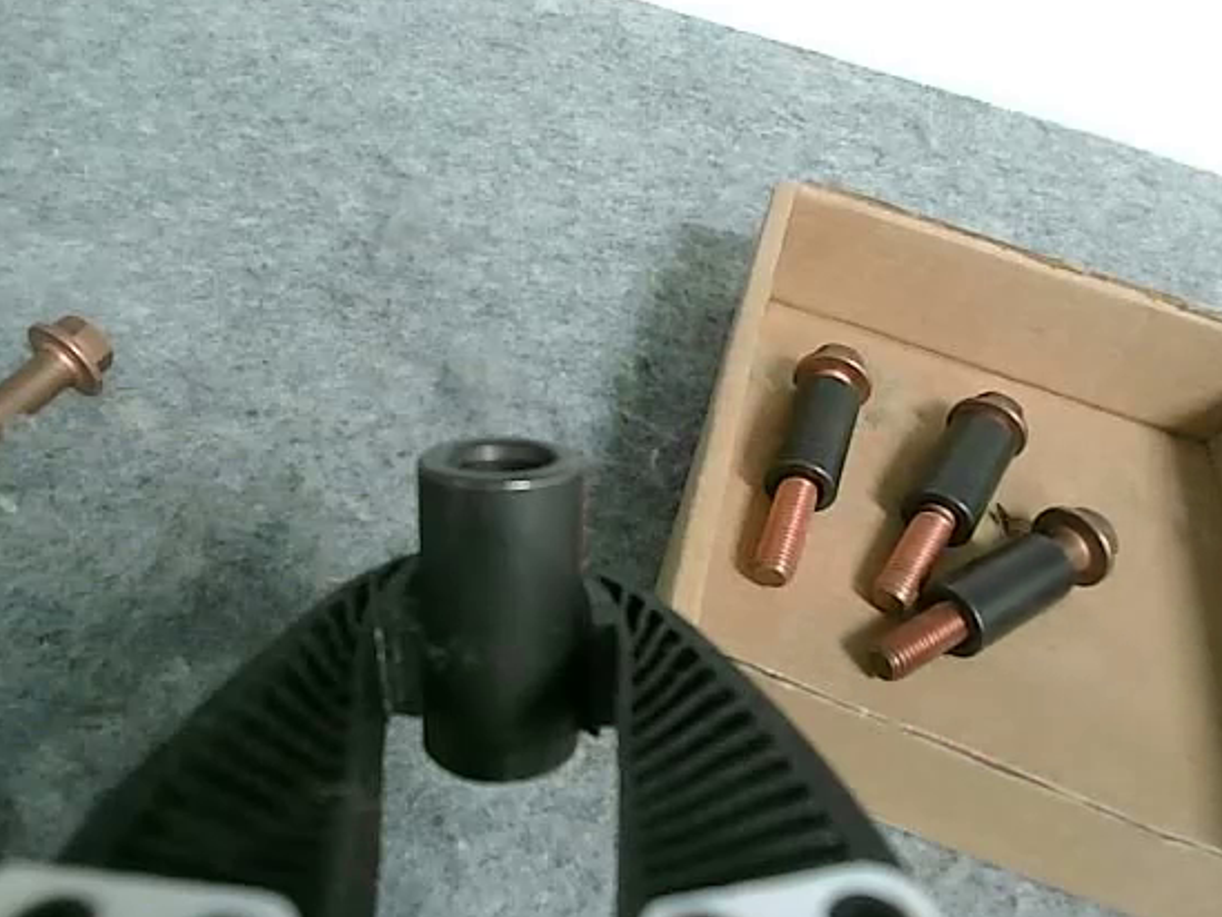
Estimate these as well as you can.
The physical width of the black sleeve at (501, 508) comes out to 22 millimeters.
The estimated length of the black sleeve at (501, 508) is 39 millimeters.
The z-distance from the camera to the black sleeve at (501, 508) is 107 millimeters.
